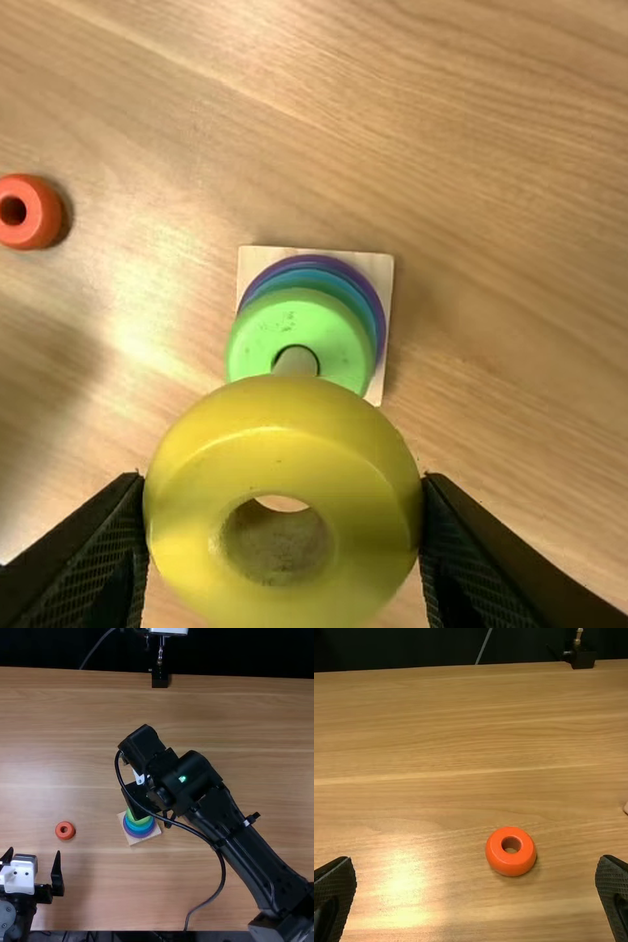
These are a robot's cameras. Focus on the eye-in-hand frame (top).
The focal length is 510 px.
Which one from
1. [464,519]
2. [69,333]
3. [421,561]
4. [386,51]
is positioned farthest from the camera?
[69,333]

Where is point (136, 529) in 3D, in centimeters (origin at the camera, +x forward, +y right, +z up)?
(8.7, -3.1, -3.8)

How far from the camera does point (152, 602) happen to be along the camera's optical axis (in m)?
0.33

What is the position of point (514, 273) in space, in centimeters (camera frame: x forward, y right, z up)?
(28.9, 11.1, 2.2)

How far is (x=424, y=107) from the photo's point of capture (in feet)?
0.91

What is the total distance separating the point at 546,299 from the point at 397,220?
94 millimetres

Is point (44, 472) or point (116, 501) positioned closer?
point (116, 501)

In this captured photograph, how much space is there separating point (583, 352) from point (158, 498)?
0.28 metres

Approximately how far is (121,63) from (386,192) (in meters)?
0.17

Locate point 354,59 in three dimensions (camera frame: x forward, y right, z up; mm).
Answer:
(276, 21, 138)

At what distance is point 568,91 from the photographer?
0.899 ft

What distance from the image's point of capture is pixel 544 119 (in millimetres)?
277

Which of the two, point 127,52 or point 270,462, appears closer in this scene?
point 270,462

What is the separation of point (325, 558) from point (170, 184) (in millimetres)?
248

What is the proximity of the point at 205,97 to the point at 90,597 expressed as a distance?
26.9cm

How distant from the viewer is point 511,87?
27.5cm

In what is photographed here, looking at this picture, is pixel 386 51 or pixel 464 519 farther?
pixel 386 51

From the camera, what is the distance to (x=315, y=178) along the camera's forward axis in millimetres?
285

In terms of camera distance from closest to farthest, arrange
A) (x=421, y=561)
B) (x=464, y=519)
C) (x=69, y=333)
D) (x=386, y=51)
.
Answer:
(x=464, y=519) < (x=421, y=561) < (x=386, y=51) < (x=69, y=333)

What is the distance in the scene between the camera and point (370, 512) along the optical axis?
82 millimetres

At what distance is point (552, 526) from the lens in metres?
0.31

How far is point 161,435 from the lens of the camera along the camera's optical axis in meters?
0.31

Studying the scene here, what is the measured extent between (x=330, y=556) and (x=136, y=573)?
34 mm
